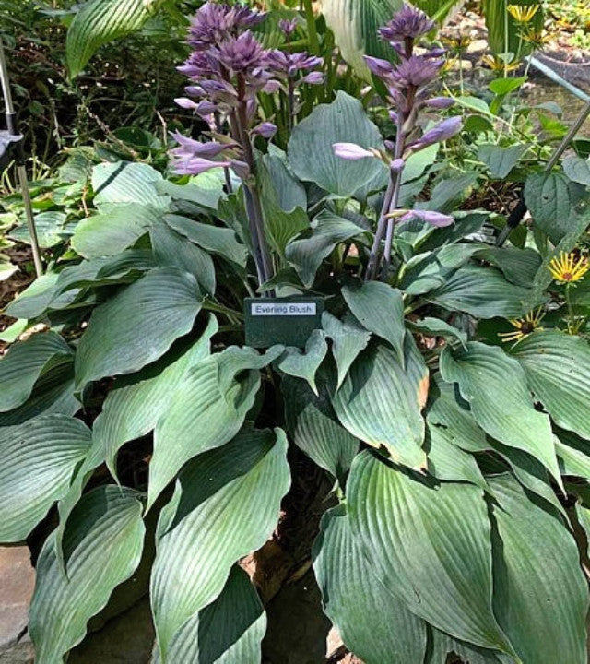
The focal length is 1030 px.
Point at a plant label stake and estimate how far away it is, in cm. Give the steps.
Location: (281, 320)
Opposite edges: (245, 326), (321, 314)
Apparent size = √((321 - 245)² + (326 - 314)²) = 77 px
True size ≈ 8.6 cm
Distance from the camera = focal length · true size / apparent size = 1030 · 8.6 / 77 = 115.0 cm
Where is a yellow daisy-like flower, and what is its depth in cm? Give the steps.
Location: (524, 326)
Opposite edges: (502, 340), (544, 312)
Apparent size = √((544 - 502)² + (340 - 312)²) = 50 px
True size ≈ 6.1 cm
Distance from the camera = focal length · true size / apparent size = 1030 · 6.1 / 50 = 125.7 cm
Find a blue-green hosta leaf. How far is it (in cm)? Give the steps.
Location: (215, 525)
Opposite edges: (161, 659), (268, 431)
Apparent size = √((268 - 161)² + (659 - 431)²) = 252 px
True size ≈ 25.8 cm
Distance from the camera = focal length · true size / apparent size = 1030 · 25.8 / 252 = 105.5 cm
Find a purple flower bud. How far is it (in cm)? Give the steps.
Location: (429, 218)
Opposite edges: (404, 215), (454, 220)
Apparent size = √((454 - 404)² + (220 - 215)²) = 50 px
True size ≈ 5.3 cm
Distance from the camera = focal length · true size / apparent size = 1030 · 5.3 / 50 = 109.2 cm
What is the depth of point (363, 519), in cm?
105.3
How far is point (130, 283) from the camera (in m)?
1.248
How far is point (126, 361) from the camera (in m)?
1.134
